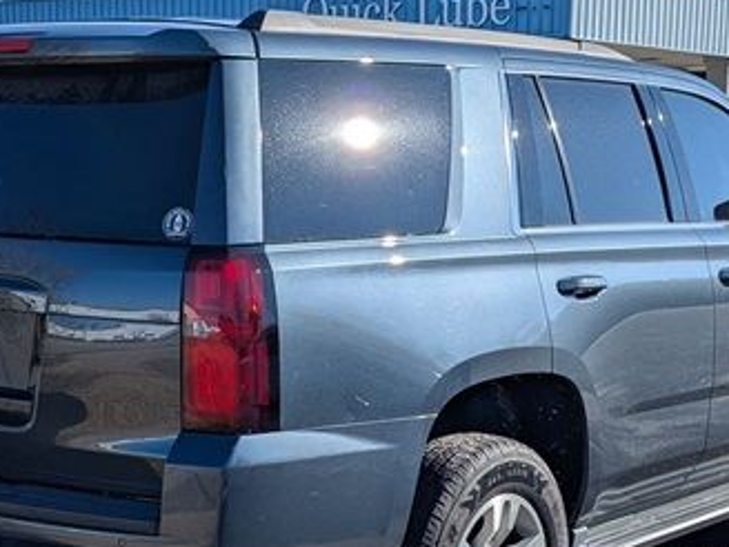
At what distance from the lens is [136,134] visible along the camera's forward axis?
12.2 ft

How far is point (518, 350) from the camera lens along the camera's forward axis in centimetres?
421

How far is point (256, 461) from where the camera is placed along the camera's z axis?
3.45 metres

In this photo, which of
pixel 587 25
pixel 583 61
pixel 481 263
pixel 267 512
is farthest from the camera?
pixel 587 25

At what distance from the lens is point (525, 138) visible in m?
4.56

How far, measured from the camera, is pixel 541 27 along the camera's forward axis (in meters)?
29.4

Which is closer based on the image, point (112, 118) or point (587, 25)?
point (112, 118)

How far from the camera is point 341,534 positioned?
3654mm

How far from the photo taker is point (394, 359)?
3.81m

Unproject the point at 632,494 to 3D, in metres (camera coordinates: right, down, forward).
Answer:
(0.94, 0.77, 4.92)

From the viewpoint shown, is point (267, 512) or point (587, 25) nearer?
point (267, 512)

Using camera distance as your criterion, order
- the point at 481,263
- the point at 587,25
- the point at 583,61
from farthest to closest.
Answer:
the point at 587,25 → the point at 583,61 → the point at 481,263

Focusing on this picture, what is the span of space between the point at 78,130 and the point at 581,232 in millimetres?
1718

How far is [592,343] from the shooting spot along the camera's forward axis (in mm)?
4544

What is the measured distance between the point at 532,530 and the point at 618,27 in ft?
90.2

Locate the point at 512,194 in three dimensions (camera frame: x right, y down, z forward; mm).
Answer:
(456, -242, 4405)

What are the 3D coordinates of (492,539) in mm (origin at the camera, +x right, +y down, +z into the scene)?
(383, 795, 4202)

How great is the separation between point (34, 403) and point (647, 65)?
2.86m

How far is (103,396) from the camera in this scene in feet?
11.7

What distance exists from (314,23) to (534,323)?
110cm

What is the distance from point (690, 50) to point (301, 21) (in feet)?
101

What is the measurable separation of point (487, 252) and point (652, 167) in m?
1.23

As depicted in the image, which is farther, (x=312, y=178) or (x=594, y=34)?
(x=594, y=34)
